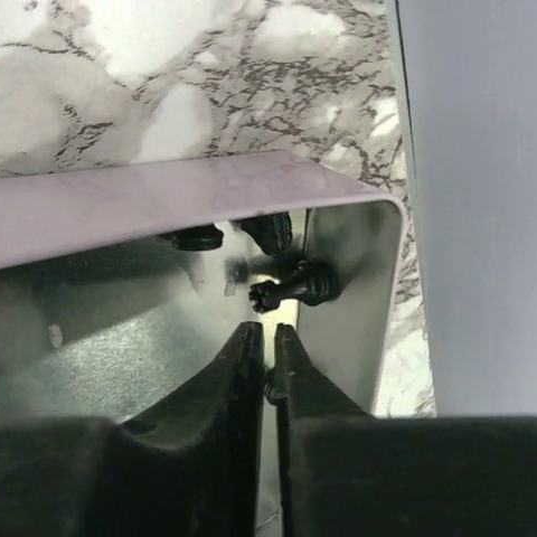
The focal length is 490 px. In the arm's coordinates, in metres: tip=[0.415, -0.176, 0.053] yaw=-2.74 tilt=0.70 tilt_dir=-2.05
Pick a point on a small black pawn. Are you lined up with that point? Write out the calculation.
Small black pawn: at (311, 285)
Spot straight below the gripper: (220, 290)
Gap right in the picture ≈ 0.028 m
Gap up in the picture ≈ 0.001 m
Picture right, in the arm's axes = (cos(yaw), sin(yaw)) = (cos(-2.74), sin(-2.74)) = (-0.920, -0.391)
Picture up, in the arm's axes = (-sin(yaw), cos(yaw)) = (0.391, -0.920)
Move = gap right × picture right + gap up × picture up = 0.028 × (-0.920, -0.391) + 0.001 × (0.391, -0.920) = (-0.025, -0.012) m
Target = tip + move = (0.415, -0.176) + (-0.025, -0.012) = (0.390, -0.188) m
Length of the move = √((-0.025)² + (-0.012)²) = 0.028 m
Lined up (within 0.02 m)? 0.028 ≥ 0.02, so no
